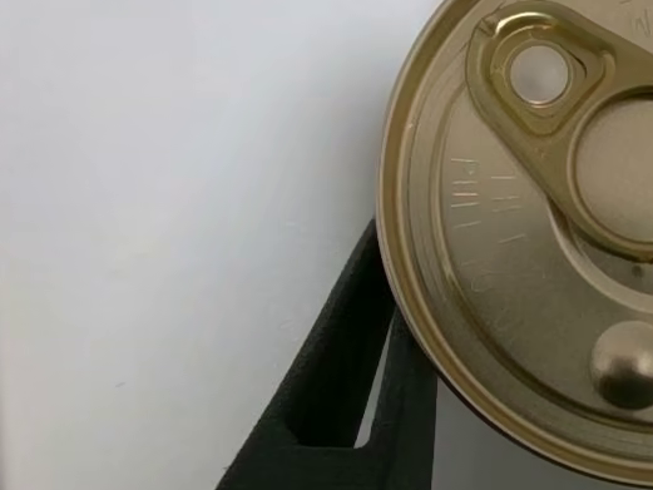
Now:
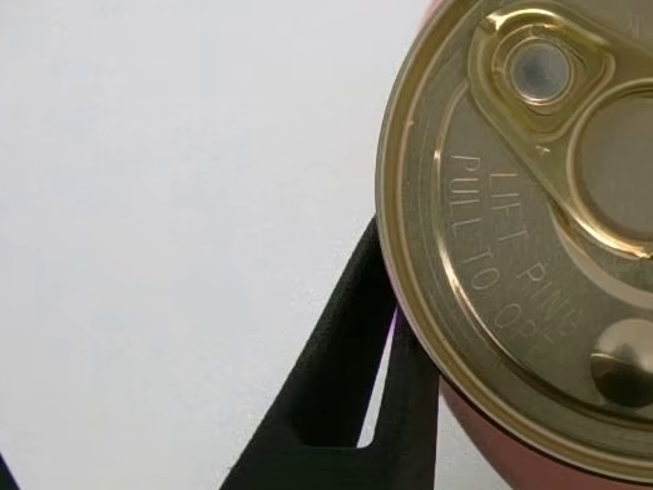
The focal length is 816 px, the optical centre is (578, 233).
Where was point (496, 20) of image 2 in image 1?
moved
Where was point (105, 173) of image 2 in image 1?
out of view
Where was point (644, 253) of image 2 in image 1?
moved
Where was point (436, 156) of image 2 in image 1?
moved
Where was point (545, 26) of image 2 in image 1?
moved
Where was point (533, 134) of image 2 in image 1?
moved
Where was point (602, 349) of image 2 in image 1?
moved
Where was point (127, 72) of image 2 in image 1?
out of view
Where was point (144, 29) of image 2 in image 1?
out of view
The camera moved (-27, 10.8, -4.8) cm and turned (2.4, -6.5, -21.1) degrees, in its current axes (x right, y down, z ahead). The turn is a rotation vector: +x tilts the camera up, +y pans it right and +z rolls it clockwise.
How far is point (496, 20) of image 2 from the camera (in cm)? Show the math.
Match in image 1: it moved, so can't triangulate
Depth by eye ≈ 9.7 cm
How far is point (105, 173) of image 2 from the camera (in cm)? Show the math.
Match in image 1: out of view, so can't triangulate
Depth by eye ≈ 23.4 cm
